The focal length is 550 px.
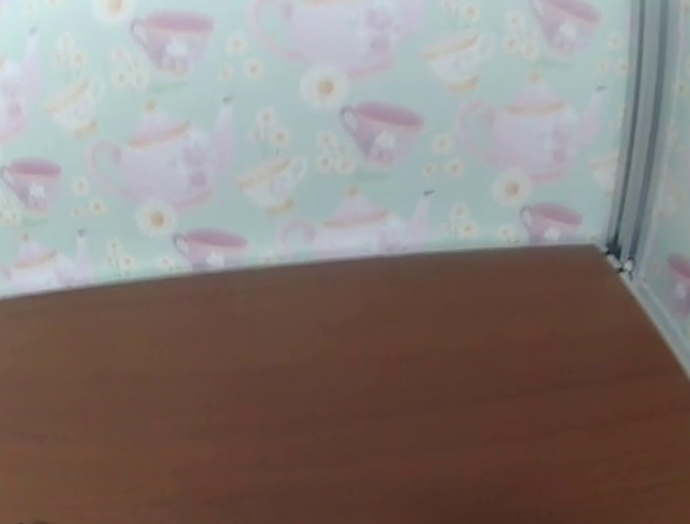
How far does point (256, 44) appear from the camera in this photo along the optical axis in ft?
1.350

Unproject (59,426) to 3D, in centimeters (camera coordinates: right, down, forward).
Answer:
(-19.1, 10.4, 31.5)

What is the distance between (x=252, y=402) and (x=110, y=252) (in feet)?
0.836

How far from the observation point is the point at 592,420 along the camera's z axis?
0.297m

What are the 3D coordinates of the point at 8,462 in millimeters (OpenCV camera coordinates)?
(-220, 124, 286)

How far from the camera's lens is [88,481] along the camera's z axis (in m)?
0.276

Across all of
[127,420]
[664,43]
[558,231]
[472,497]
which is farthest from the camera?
[558,231]

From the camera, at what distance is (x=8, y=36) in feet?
1.233

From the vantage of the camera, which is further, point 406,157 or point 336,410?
point 406,157

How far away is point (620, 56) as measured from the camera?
42.5 cm

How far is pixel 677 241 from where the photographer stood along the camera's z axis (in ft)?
1.431

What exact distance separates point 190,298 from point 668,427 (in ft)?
1.199

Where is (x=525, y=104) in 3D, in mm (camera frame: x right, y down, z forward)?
(157, -141, 448)

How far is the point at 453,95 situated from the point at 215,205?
0.747 ft

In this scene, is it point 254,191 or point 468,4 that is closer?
point 468,4

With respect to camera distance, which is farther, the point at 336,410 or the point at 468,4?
the point at 468,4

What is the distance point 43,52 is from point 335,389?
0.370m

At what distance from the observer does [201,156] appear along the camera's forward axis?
45.6 cm

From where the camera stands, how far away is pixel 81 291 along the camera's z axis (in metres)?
0.455

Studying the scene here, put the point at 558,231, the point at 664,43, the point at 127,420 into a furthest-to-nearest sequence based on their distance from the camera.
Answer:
the point at 558,231, the point at 664,43, the point at 127,420

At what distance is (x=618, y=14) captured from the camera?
0.405 m

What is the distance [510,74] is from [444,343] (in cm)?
24.0

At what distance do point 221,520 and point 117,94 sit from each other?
0.347 metres
